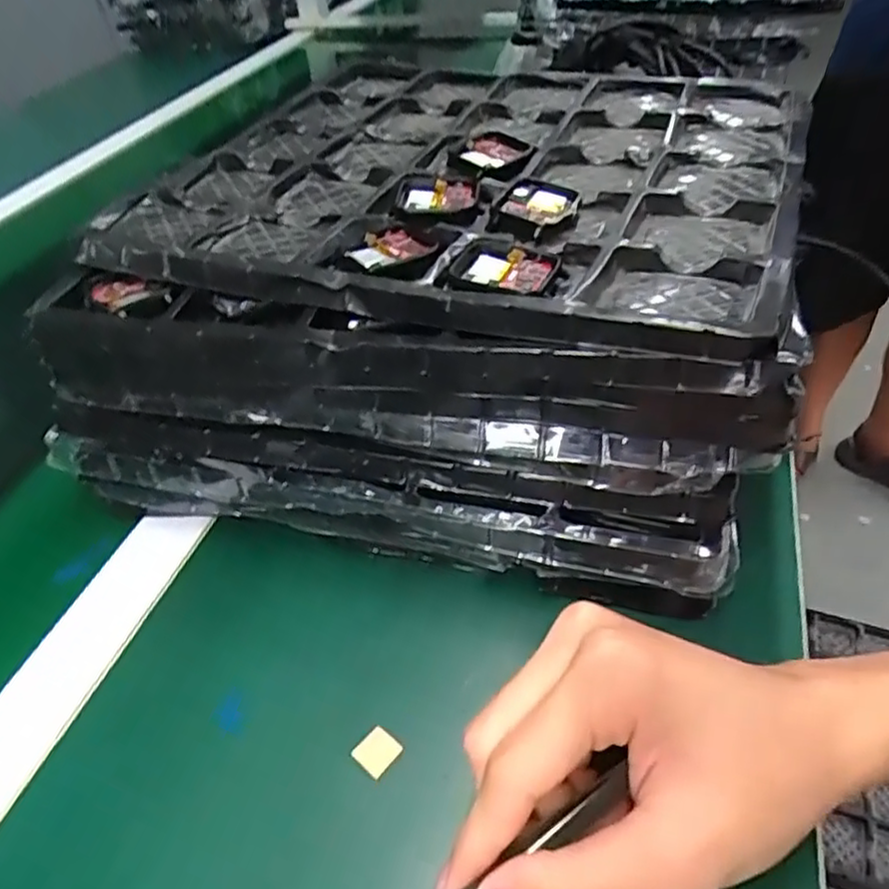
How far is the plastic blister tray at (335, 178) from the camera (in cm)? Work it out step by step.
Edge pixels: (87, 233), (795, 289)
Real size ≈ 42.3 cm
Apparent size = √((795 − 87)² + (289 − 233)²) = 710 px
Focal length ≈ 680 px
Depth = focal length × real size / apparent size = 680 × 42.3 / 710 = 40.5 cm
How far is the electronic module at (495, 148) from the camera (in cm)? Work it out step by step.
Edge pixels: (458, 156), (532, 147)
Real size ≈ 4.4 cm
Apparent size = √((532 − 458)² + (156 − 147)²) = 75 px
Depth = focal length × real size / apparent size = 680 × 4.4 / 75 = 39.9 cm
